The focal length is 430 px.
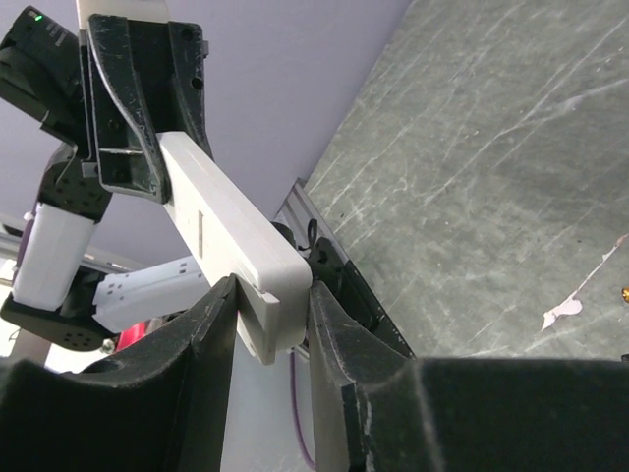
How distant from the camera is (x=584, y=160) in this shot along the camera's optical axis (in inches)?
13.67

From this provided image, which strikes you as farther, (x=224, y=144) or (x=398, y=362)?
(x=224, y=144)

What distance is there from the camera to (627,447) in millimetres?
31

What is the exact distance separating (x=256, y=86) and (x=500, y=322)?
0.522 metres

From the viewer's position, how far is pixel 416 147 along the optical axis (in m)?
0.538

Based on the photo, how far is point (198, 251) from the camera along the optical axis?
0.179m

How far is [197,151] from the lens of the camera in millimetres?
205

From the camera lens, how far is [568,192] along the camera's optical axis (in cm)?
34.9

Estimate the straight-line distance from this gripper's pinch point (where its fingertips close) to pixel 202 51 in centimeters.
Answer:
21.5

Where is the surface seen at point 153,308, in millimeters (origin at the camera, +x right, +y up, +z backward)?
(-196, -88, -509)

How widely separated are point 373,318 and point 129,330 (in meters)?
0.322

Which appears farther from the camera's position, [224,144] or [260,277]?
[224,144]

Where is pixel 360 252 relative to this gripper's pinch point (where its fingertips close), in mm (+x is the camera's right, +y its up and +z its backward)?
(73, -3, -415)

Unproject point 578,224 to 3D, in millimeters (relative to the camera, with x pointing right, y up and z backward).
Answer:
(200, 9, -333)

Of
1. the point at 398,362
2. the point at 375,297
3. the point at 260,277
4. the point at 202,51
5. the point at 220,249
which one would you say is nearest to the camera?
the point at 398,362

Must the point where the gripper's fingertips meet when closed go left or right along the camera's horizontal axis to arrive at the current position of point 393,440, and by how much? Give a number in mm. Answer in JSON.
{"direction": "right", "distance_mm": 22}

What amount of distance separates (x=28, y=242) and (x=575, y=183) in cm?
51.2

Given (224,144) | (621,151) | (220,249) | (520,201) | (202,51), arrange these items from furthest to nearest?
(224,144), (520,201), (621,151), (202,51), (220,249)

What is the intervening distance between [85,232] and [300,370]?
0.321 meters

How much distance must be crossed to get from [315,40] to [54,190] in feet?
1.549

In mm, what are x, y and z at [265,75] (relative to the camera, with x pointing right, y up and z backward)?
(-80, 261, -688)

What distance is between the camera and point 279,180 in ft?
2.599

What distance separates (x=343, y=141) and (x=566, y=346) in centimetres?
48.0

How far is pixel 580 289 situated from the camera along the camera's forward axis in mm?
316

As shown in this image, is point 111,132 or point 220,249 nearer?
point 220,249

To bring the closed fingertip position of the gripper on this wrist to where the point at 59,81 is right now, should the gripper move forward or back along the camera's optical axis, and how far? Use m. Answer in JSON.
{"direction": "forward", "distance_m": 0.150}

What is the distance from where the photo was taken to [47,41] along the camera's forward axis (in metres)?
0.289
